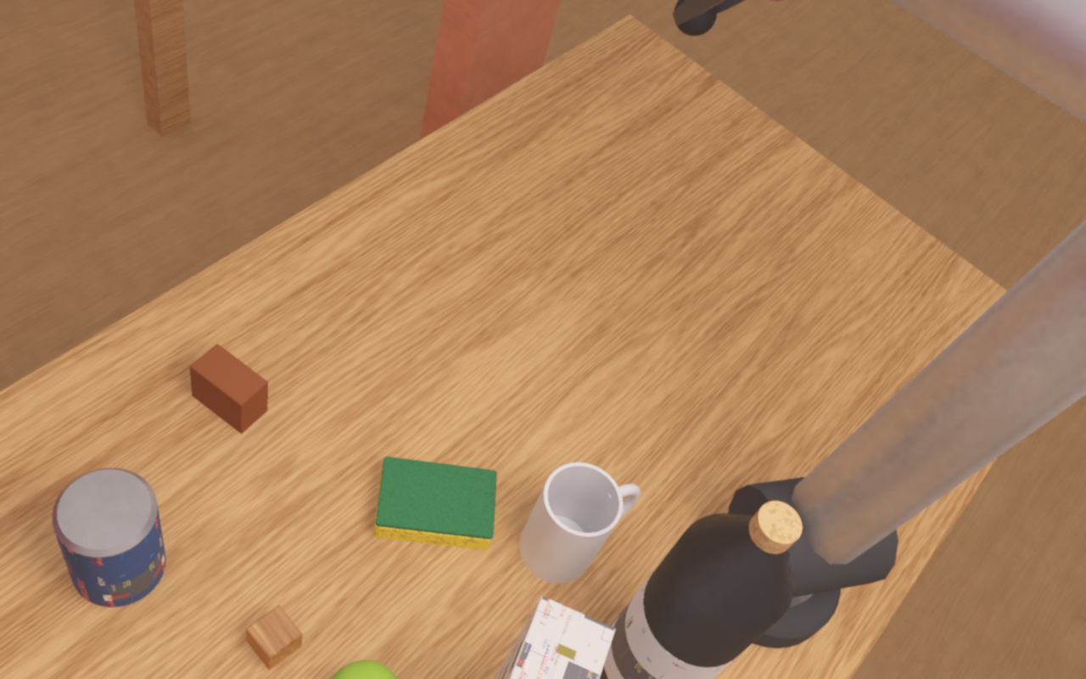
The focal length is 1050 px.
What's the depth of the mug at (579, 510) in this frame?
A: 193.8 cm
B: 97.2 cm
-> B
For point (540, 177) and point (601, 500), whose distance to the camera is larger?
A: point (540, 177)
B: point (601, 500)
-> A
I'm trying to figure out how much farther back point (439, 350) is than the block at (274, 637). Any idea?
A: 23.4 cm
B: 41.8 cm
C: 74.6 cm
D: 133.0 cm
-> A
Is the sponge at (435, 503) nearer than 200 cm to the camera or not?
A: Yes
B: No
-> A
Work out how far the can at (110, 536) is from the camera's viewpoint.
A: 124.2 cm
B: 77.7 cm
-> B
